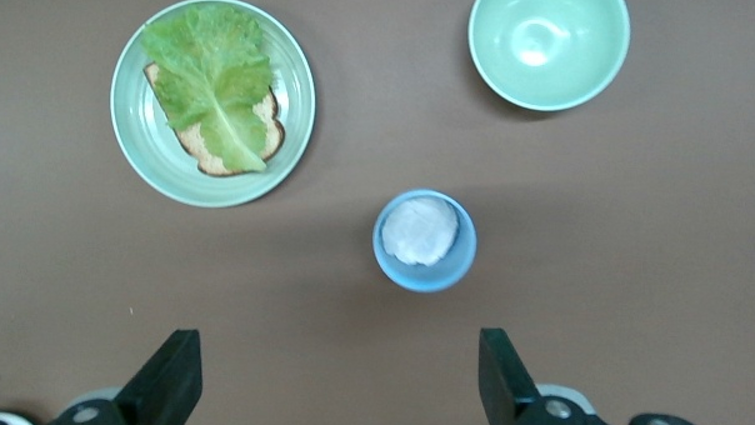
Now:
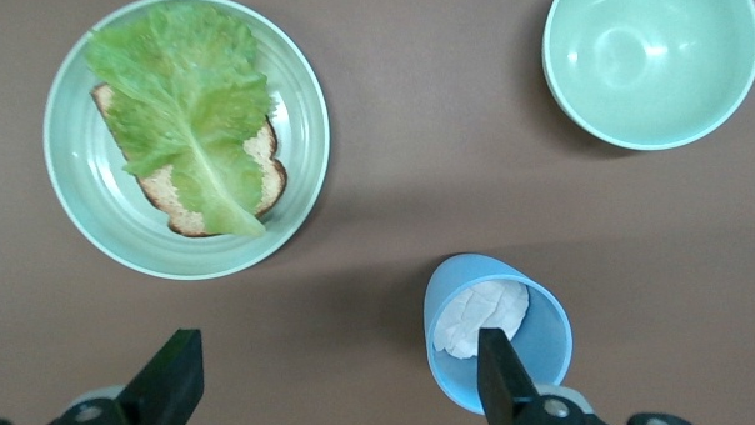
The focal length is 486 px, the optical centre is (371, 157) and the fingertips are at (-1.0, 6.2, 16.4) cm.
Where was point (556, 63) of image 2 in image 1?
[481, 47]
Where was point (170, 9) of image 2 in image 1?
[200, 8]
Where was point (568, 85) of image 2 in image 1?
[491, 64]
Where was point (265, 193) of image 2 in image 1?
[268, 143]
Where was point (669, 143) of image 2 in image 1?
[565, 104]
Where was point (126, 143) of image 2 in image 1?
[168, 106]
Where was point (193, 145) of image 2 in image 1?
[216, 106]
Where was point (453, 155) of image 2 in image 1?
[409, 118]
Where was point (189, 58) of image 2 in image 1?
[213, 44]
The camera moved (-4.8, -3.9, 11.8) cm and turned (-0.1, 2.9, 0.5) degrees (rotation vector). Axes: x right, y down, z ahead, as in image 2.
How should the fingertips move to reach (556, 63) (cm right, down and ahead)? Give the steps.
In image 1: (481, 47)
Lens distortion: small
Corrected for the turn = (481, 47) rotated by (0.1, -2.9, -0.5) degrees = (454, 46)
Shift in x = 454 - 556 = -102 px
Pixels from centre = 454 - 371 = 83 px
Depth = (focal length * move right - pixels from centre * move ahead) / shift = (486 * (-4.8) - 83 * 11.8) / (-102) = (-2332.8 - 979.4) / (-102) = -3312.2 / (-102) = 32.5 cm
Right of the camera: about 12.5 cm
Down from the camera: about -6.4 cm
From the fingertips = (right, down, depth) - fingertips = (12.5, -6.4, 32.5) - (-1.0, 6.2, 16.4) = (13.5, -12.6, 16.1) cm
Would the fingertips close on that exact spot? no
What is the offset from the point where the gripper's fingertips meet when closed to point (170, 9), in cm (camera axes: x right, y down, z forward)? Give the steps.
In image 1: (200, 8)
Lens distortion: small
Corrected for the turn = (200, 8) rotated by (0.1, -2.9, -0.5) degrees = (170, 6)
Shift in y = 6 - 9 = -3 px, too small to triangulate
Depth: about 33.1 cm
Right of the camera: about -13.8 cm
Down from the camera: about -10.2 cm
From the fingertips = (right, down, depth) - fingertips = (-13.8, -10.2, 33.1) - (-1.0, 6.2, 16.4) = (-12.8, -16.4, 16.7) cm
Would the fingertips close on that exact spot? no
